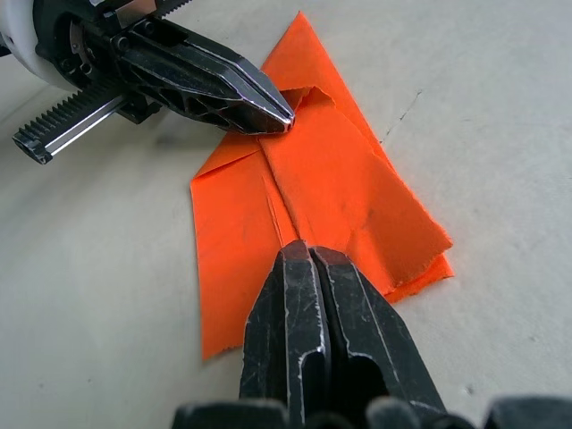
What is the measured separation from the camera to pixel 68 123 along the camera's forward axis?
5.45 inches

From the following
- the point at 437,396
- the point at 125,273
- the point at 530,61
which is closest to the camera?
the point at 437,396

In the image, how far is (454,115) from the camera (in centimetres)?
11.7

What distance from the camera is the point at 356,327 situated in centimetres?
6.3

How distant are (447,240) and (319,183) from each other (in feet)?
0.15

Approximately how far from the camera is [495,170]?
4.09 inches

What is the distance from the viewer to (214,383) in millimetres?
104

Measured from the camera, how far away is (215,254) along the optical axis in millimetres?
124

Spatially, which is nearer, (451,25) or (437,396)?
(437,396)

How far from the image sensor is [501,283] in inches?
3.50

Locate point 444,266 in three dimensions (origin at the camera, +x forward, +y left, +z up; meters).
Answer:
(0.095, -0.043, -0.015)

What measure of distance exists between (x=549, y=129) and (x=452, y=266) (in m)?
0.05

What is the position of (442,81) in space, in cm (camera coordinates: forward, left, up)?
(12.5, -5.6, 4.7)

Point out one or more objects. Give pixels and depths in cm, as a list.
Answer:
- paper (340, 178): 12.1 cm

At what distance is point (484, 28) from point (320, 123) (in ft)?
0.23

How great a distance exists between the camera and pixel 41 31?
0.441 ft

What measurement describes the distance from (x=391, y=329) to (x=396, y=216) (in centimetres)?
4.8

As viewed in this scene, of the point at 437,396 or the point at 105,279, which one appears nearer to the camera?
the point at 437,396
